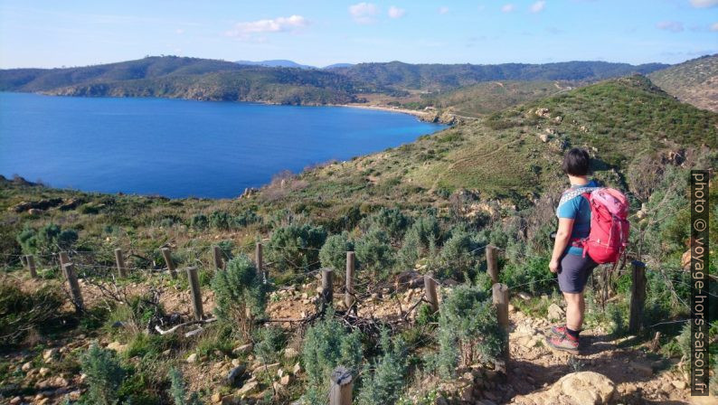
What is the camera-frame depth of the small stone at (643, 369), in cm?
340.0
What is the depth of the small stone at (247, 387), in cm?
397.9
